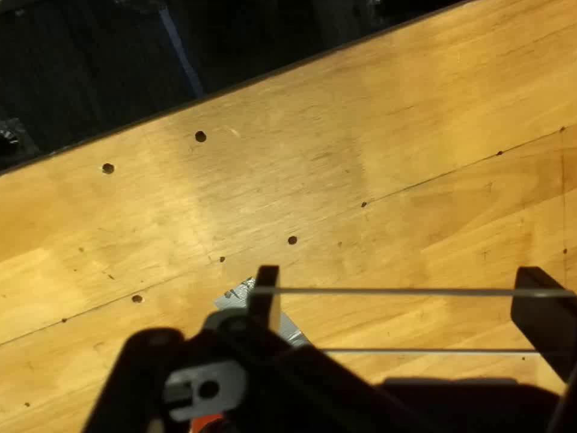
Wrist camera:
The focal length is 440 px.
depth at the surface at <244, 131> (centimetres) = 38
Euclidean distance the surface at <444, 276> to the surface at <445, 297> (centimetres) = 3
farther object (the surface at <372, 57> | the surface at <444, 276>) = surface at <444, 276>
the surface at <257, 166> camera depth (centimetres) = 39
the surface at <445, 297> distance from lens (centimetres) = 50
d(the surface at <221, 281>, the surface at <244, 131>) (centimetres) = 15
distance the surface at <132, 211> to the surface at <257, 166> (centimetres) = 12
